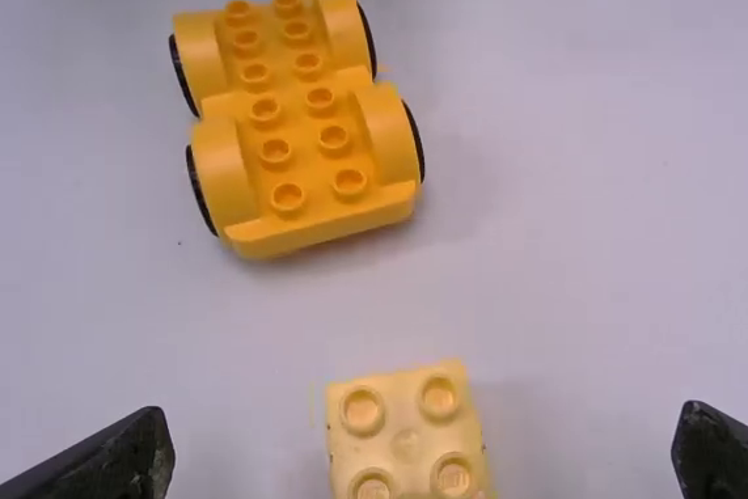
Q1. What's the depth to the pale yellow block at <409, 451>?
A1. 4.0 inches

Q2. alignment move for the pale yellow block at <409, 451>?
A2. Left 0.1 inches, down 0.3 inches

